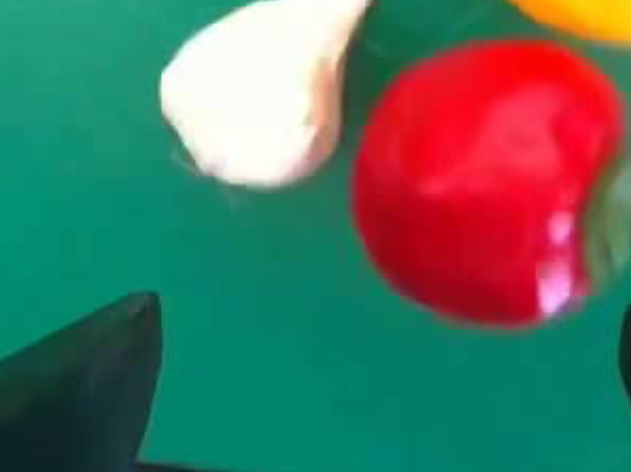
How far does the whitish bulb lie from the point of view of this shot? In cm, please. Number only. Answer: 16.3
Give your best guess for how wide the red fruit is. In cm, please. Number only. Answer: 5.4
